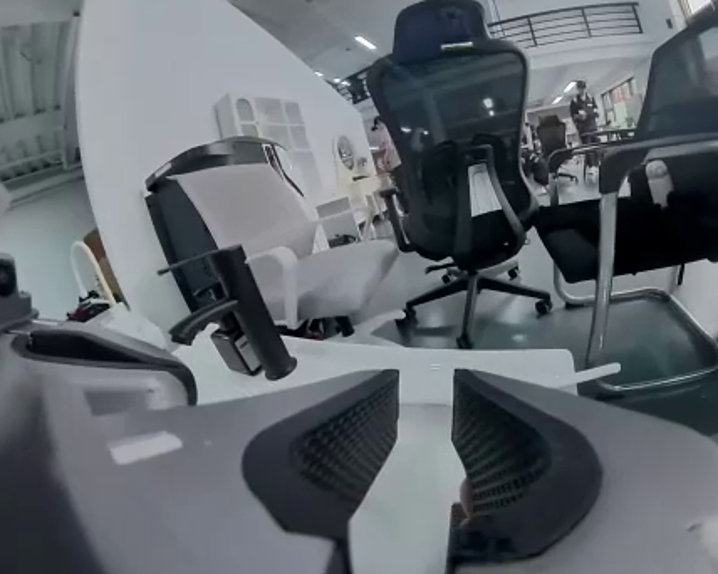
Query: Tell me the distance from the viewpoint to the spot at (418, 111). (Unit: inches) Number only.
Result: 23.5
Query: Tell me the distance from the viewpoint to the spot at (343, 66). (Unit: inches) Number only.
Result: 174.5
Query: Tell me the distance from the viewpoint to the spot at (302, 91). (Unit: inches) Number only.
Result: 115.4
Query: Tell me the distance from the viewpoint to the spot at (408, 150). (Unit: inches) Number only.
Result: 26.6
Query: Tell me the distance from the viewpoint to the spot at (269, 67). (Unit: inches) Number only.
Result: 98.0
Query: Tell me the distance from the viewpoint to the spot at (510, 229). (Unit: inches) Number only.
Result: 26.3
